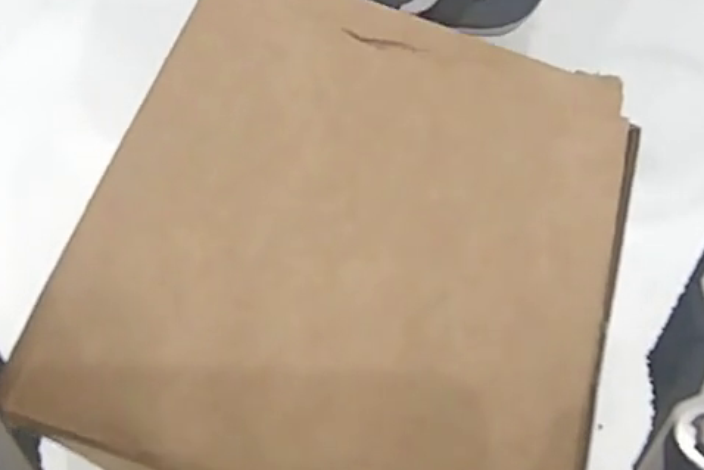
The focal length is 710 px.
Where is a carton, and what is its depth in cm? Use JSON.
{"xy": [339, 279], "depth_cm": 10.7}
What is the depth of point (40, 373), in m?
0.097
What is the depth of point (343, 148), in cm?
11.8
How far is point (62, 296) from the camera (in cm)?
10.2
